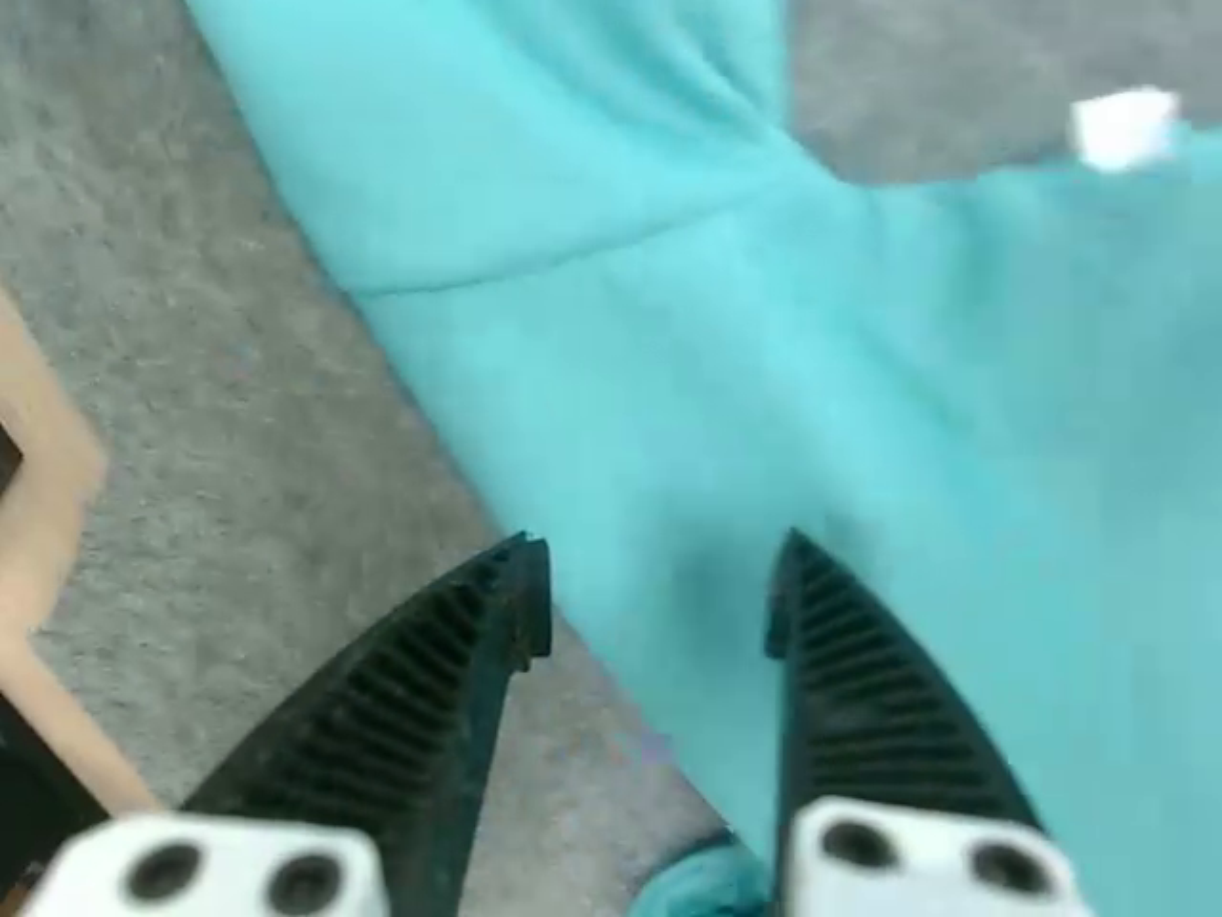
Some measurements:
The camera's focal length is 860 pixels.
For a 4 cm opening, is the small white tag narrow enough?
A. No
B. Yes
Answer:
B
